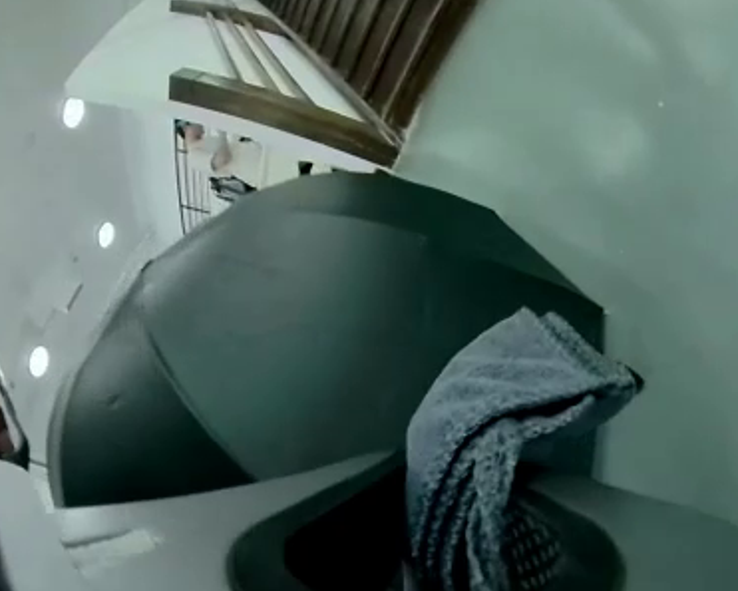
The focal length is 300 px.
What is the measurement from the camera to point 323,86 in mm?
1912

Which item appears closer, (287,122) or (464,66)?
(464,66)

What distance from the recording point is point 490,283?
0.257 meters

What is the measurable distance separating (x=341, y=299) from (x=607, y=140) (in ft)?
1.401

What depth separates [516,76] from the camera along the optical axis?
0.600 m

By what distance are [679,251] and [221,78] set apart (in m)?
1.928

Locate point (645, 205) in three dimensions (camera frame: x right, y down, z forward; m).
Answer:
(0.312, -0.112, 0.252)

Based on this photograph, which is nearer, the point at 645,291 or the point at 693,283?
the point at 693,283

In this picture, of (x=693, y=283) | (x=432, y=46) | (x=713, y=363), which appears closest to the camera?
(x=713, y=363)

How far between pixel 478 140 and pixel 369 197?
580 mm

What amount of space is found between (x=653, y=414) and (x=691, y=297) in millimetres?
124

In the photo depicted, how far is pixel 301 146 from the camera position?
1.577 m

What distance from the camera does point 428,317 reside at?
0.745ft

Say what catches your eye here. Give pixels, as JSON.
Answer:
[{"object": "umbrella", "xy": [303, 343]}, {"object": "cloth", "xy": [504, 402]}]

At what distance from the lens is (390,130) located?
1.544m

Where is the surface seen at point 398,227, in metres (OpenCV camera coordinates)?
(0.026, -0.062, 0.275)

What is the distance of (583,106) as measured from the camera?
0.373 metres

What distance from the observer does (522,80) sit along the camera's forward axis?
572 millimetres
